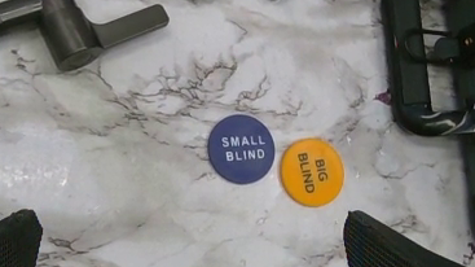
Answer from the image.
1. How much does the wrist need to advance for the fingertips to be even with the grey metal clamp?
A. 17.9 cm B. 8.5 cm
A
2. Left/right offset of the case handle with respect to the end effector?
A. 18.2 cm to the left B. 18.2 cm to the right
B
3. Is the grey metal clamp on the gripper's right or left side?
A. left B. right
A
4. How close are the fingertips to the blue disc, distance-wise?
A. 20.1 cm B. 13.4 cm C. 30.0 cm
A
